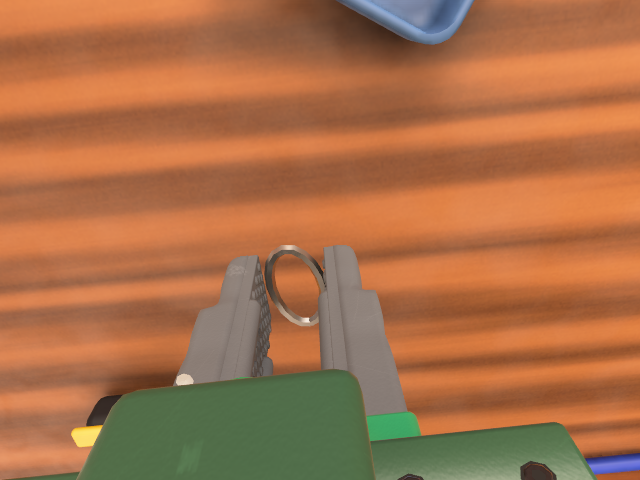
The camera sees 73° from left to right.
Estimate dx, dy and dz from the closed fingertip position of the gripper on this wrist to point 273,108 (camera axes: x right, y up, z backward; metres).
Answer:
(-0.014, 0.081, -0.058)

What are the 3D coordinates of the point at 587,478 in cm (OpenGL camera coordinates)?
(3.7, -3.3, -6.0)

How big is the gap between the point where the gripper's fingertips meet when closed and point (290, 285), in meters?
0.11

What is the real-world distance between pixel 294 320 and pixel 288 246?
0.03 metres

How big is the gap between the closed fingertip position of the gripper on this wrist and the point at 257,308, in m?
0.03

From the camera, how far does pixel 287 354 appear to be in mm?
287

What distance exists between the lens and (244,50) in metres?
0.20

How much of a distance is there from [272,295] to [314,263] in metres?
0.02

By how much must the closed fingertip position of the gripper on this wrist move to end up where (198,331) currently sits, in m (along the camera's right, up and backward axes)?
(-0.024, -0.008, 0.042)

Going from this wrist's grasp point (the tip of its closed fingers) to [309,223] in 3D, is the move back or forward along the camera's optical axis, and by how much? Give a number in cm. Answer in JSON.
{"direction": "forward", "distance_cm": 8.7}

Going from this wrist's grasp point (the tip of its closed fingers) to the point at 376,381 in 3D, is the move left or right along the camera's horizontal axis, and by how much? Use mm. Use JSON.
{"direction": "right", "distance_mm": 21}

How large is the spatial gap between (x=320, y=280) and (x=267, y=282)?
19 millimetres

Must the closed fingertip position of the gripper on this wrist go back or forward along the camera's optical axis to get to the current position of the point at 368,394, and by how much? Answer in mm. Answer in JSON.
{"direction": "back", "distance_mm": 68}

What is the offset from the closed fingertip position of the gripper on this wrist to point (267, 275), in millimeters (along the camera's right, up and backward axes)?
(-10, 3, 6)

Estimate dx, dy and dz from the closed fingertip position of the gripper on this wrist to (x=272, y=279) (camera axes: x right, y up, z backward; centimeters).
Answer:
(-0.8, 0.2, 0.5)

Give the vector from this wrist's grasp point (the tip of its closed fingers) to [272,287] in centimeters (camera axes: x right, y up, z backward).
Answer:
(-0.8, -0.1, 0.4)

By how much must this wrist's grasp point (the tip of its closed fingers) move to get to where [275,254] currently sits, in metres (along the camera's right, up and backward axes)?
(-0.006, 0.011, 0.010)

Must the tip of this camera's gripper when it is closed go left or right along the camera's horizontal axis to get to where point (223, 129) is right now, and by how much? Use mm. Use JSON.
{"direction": "left", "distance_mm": 40}

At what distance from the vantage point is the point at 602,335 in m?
0.29

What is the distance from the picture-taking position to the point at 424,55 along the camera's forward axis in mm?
206
